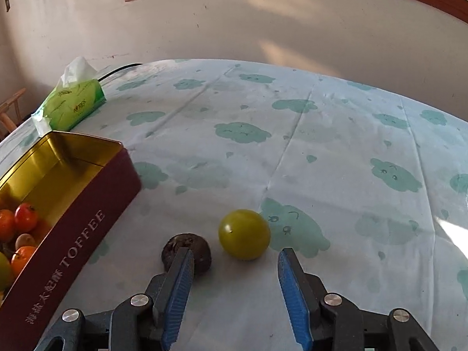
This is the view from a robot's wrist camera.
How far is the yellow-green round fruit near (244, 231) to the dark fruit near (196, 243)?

35 mm.

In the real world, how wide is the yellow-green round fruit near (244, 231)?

36 mm.

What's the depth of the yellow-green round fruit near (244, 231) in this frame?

156 mm.

